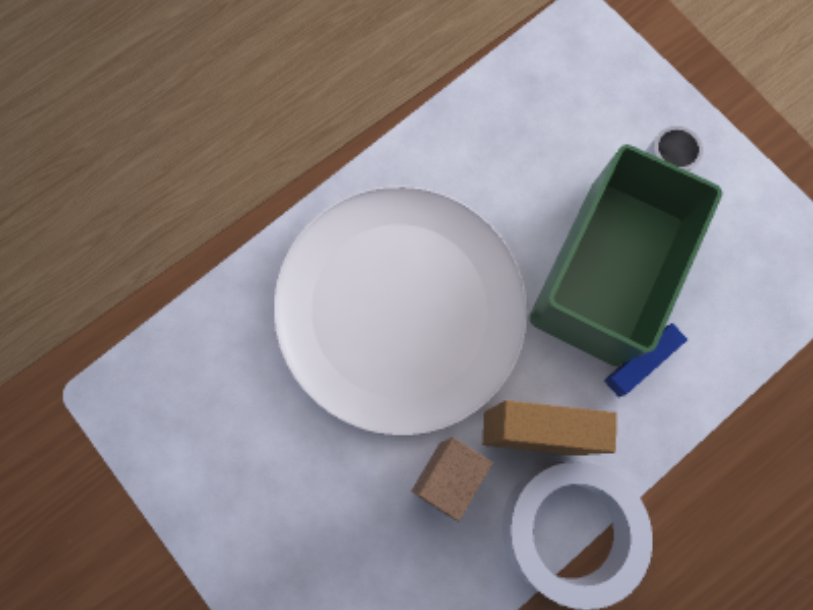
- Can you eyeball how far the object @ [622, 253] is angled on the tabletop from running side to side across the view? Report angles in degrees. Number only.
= 63
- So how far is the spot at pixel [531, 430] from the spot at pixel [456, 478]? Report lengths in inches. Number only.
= 2.6
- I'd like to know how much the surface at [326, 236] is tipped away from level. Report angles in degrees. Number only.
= 20
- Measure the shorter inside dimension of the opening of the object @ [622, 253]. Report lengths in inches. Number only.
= 3.3
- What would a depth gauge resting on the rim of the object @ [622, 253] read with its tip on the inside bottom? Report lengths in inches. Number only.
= 3.3
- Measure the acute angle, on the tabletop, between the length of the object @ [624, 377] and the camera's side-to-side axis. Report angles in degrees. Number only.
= 40
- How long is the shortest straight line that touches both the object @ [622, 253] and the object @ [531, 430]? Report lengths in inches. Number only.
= 2.3
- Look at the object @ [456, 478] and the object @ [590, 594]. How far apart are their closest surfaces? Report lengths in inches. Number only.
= 1.5
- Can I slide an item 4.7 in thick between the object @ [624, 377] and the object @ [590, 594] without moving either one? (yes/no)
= No
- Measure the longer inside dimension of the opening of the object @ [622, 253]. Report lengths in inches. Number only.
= 5.8
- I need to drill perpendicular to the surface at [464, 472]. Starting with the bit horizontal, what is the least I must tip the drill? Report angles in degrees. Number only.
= 90
